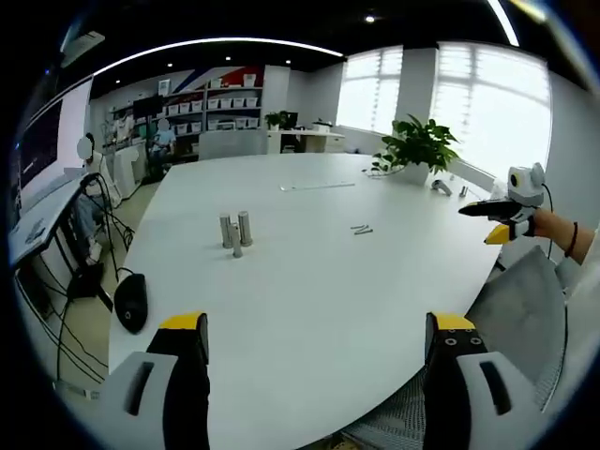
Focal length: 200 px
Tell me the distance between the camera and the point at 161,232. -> That's 360 mm.
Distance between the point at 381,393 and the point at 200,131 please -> Looks like 5481 mm.
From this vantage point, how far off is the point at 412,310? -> Looks like 264 mm.
